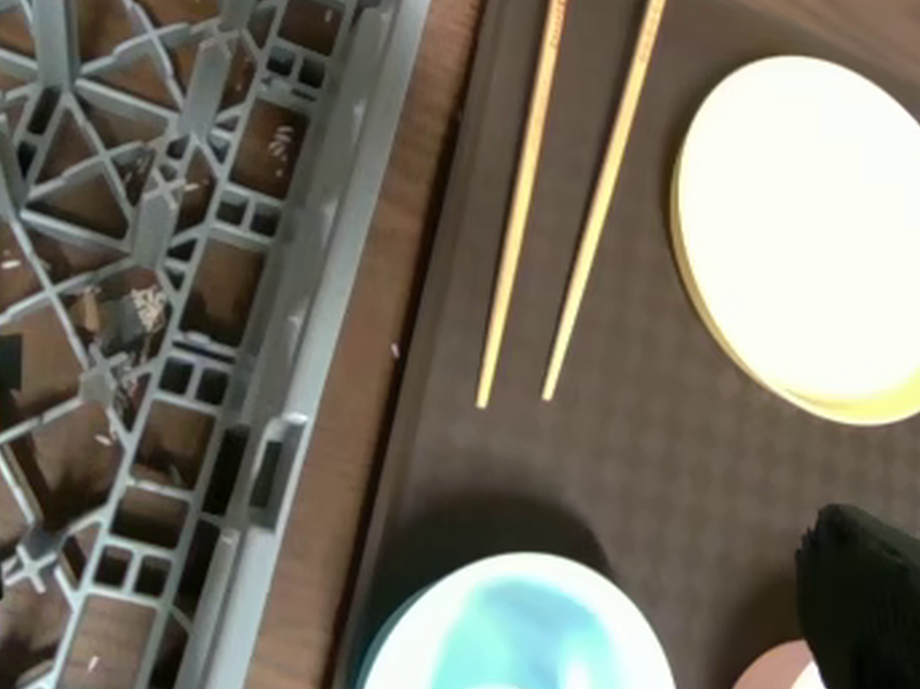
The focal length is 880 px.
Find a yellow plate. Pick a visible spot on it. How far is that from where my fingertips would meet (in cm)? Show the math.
Where the fingertips would meet: at (387, 547), depth ~ 9.5 cm
Yellow plate: at (822, 226), depth ~ 44.3 cm
Forward = object depth - fingertip depth = 44.3 - 9.5 = 34.8 cm
Right of the fingertips ~ 21.8 cm
Down from the fingertips ~ -4.0 cm
Straight-line distance = sqrt(forward**2 + right**2 + down**2) = sqrt(34.8**2 + 21.8**2 + (-4.0)**2) = 41.3 cm
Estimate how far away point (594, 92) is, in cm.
41.9
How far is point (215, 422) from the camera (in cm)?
31.6
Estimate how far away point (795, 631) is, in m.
0.383
